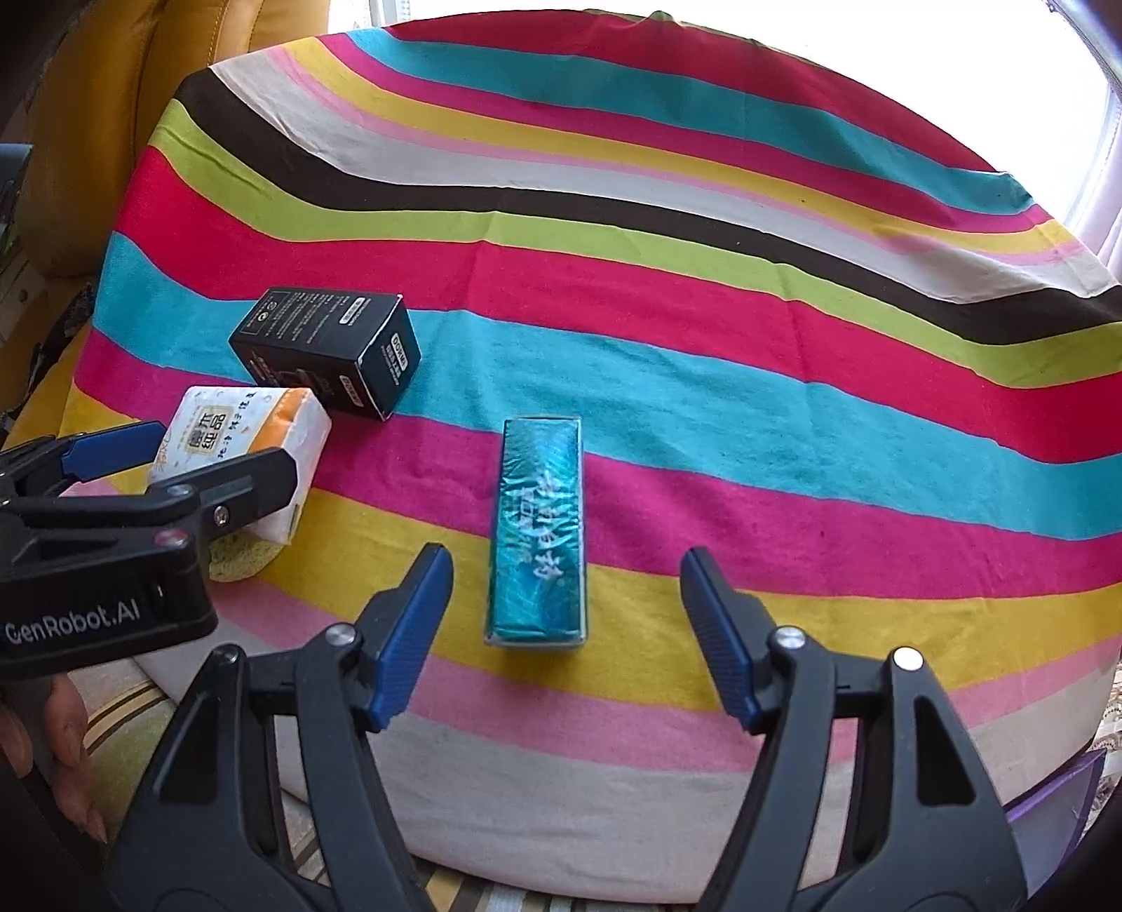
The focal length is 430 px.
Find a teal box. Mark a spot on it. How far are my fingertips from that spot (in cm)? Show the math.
Where the fingertips would meet: at (570, 556), depth ≈ 12.9 cm
Teal box: at (540, 532), depth ≈ 11.6 cm
Ahead = object depth − fingertip depth = 11.6 − 12.9 = -1.3 cm
Right of the fingertips ≈ -0.8 cm
Down from the fingertips ≈ -1.0 cm
Straight-line distance = √(ahead² + right² + down²) = √((-1.3)² + (-0.8)² + (-1.0)²) = 1.8 cm
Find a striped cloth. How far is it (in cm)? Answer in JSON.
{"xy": [771, 350], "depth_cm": 20.3}
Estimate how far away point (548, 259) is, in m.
0.234
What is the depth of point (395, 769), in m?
0.102
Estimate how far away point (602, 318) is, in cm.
20.8
